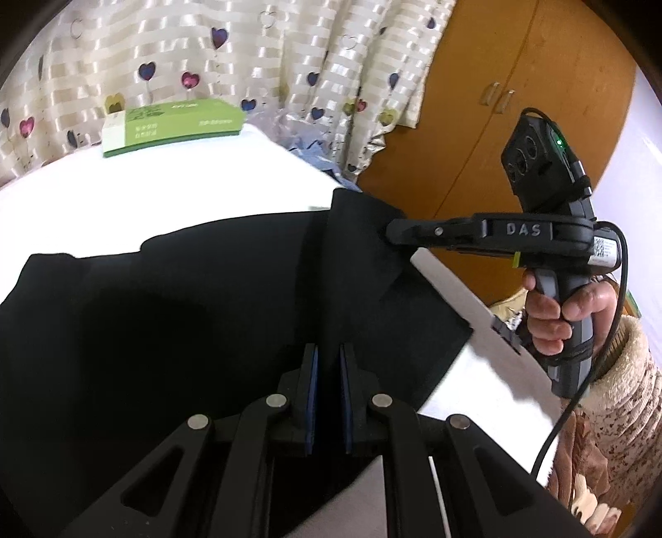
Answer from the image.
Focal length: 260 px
need distance the white-covered table seen at x=166, y=195 to the green box seen at x=174, y=124 Answer: I'd say 174 millimeters.
Tell me whether the green box seen at x=174, y=124 is closer to the camera than the white-covered table seen at x=166, y=195. Answer: No
The spot at x=396, y=424 and the spot at x=437, y=97: distance? Answer: 932 millimeters or so.
Judging by depth only, is the spot at x=306, y=337 nearer to the viewer than the spot at x=396, y=424? Answer: No
Compare the spot at x=437, y=97 with the spot at x=372, y=500: which one is closer to the camera? Answer: The spot at x=372, y=500, I think.
does the camera sit more than 40 millimeters from the spot at x=146, y=350 Answer: Yes
